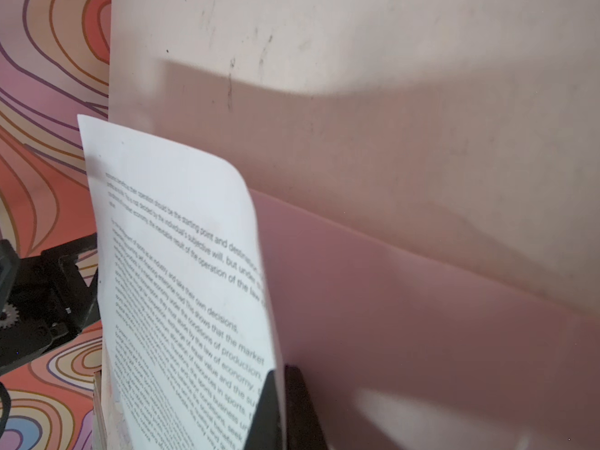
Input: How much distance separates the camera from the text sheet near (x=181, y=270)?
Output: 13.5 cm.
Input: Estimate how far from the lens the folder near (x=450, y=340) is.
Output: 7.1 cm.
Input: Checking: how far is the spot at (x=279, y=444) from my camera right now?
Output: 6.7 cm.
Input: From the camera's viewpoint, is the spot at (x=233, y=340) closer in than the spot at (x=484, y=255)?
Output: No.
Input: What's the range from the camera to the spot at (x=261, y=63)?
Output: 11.5 cm.
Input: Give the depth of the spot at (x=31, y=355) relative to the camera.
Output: 20.8 cm.
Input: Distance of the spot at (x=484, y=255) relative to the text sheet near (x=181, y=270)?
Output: 11.6 cm.
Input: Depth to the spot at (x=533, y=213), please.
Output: 5.8 cm.
